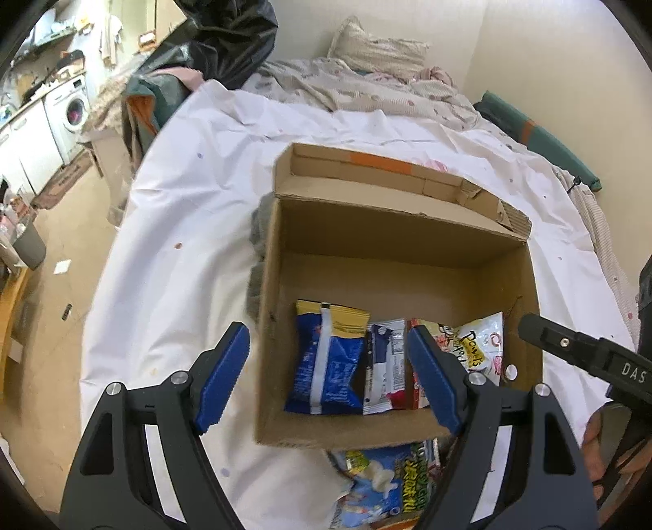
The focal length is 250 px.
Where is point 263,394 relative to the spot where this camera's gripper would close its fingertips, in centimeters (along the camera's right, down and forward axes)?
(-4.4, 5.8, 2.4)

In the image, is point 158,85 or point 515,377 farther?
point 158,85

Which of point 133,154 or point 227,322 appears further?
point 133,154

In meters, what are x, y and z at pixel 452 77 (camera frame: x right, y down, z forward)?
(0.847, -1.251, 1.206)

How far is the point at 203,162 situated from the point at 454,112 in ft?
3.21

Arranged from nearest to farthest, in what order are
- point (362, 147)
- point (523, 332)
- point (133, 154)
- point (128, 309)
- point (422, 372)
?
point (422, 372) → point (523, 332) → point (128, 309) → point (133, 154) → point (362, 147)

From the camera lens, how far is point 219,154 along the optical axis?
38.7 cm

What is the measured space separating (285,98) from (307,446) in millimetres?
867

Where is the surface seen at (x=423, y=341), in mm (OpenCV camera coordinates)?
(40, 34, 96)

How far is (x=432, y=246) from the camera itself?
0.25 m

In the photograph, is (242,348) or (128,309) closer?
(242,348)

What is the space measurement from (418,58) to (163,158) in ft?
4.99

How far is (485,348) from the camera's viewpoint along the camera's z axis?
20.9 centimetres

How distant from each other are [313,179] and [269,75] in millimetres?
769

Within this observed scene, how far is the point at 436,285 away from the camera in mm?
294

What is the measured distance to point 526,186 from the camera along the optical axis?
1.801 ft

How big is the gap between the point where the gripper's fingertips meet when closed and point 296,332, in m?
0.13

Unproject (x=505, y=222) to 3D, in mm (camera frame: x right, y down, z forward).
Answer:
(232, -51, 264)

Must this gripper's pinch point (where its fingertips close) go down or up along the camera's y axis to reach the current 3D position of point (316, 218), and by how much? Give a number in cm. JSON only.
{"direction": "up", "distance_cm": 7.2}

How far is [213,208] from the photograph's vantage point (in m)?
0.35

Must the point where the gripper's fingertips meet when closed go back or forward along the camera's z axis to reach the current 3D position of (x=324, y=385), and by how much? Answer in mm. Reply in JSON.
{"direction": "forward", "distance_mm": 75}

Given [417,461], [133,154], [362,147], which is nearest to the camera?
[417,461]

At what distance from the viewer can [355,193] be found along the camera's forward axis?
9.03 inches

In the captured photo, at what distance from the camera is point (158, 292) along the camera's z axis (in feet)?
0.85

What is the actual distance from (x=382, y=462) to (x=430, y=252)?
22.0 centimetres

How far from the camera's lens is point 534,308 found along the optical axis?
20.2 centimetres

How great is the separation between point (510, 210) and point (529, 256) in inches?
2.93
